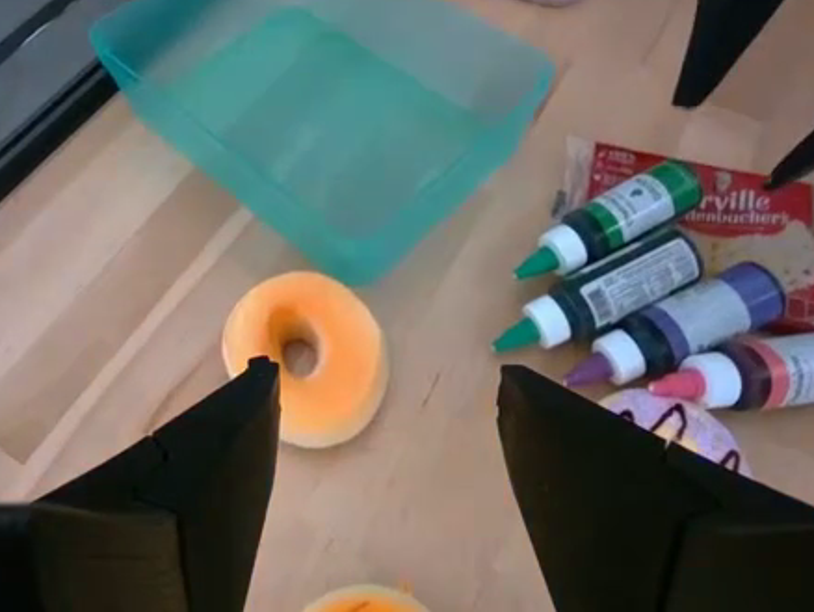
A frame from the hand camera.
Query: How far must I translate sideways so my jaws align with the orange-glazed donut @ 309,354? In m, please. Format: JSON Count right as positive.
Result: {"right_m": -0.023}
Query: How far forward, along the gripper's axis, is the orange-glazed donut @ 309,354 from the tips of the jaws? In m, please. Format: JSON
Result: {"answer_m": 0.204}
